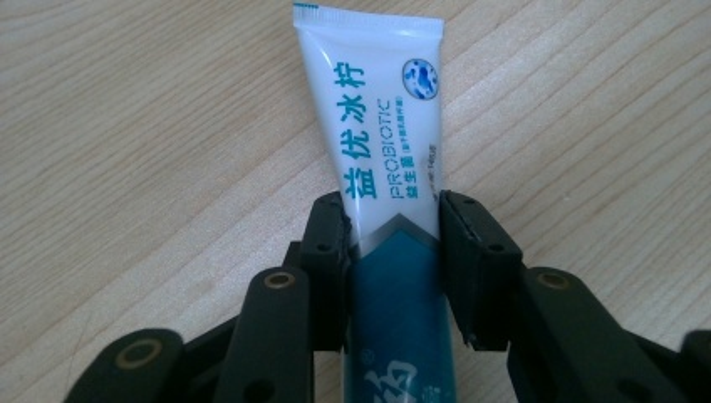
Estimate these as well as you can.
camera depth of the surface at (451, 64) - 0.118 m.
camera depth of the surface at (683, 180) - 0.110 m.
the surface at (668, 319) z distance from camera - 0.107 m.
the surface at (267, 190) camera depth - 0.117 m.
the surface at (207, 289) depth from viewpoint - 0.115 m.
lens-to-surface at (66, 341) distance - 0.115 m.
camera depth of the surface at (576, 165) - 0.112 m.
